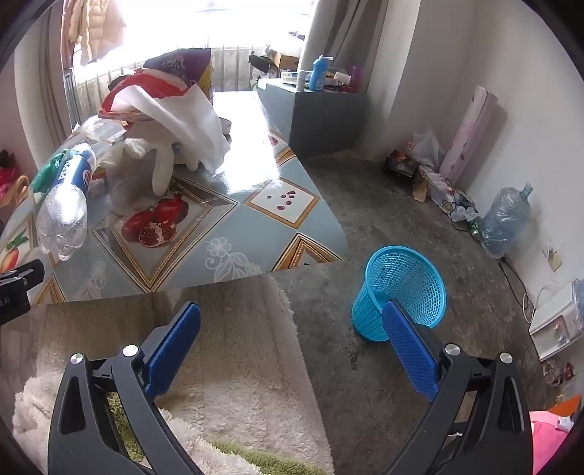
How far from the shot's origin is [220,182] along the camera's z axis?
0.275 metres

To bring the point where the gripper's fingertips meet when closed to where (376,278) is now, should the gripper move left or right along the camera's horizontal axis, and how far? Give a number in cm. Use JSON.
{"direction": "right", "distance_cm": 25.2}

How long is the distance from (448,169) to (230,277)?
5.039 ft

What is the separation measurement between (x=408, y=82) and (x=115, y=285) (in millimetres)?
1477

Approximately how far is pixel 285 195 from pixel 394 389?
64.3 cm

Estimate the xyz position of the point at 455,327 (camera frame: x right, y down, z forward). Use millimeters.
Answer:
(638, 331, 651)

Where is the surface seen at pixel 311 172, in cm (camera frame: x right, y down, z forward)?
(11.0, -35.6, 112.9)

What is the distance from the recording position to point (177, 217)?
0.231m

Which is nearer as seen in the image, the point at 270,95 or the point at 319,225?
the point at 319,225

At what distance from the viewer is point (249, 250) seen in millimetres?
214

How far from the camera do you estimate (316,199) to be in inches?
10.88

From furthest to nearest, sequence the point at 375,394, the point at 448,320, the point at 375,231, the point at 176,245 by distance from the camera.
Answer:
the point at 375,231
the point at 448,320
the point at 375,394
the point at 176,245

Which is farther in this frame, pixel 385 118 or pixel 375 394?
pixel 385 118

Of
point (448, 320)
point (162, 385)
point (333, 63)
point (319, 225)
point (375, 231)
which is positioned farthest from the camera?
point (333, 63)

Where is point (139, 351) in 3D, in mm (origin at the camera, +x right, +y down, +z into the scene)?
(-54, 40, 61)

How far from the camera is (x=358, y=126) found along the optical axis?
125.2 cm

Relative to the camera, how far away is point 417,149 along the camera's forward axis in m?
1.201

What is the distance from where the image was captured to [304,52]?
3.329 feet

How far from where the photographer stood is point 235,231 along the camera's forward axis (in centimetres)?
22.7

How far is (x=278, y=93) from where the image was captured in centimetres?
93.6

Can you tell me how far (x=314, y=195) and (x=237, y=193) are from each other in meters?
0.095

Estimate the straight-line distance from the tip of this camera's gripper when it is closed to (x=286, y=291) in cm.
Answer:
58.5

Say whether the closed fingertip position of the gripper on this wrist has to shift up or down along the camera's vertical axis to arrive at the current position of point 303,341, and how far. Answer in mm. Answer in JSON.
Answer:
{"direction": "down", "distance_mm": 249}

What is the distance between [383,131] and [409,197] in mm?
438

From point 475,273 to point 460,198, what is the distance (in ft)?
1.619

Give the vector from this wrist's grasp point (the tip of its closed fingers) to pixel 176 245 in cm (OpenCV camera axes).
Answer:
(-11.4, -3.2, 7.7)
